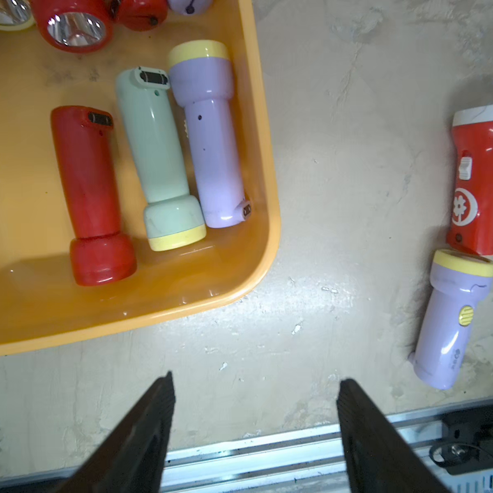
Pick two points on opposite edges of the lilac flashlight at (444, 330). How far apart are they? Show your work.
True size ≈ 12.1 cm
Edge pixels: (429, 384), (467, 254)
Size in pixels = √((467 - 429)² + (384 - 254)²) = 135 px
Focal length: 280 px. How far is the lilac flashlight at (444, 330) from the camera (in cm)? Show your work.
Depth = focal length · true size / size in pixels = 280 · 12.1 / 135 = 25.1 cm
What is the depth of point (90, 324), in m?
0.191
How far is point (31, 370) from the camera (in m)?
0.256
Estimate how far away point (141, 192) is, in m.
0.235
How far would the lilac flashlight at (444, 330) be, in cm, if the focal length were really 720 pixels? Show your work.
Depth = focal length · true size / size in pixels = 720 · 12.1 / 135 = 64.5 cm
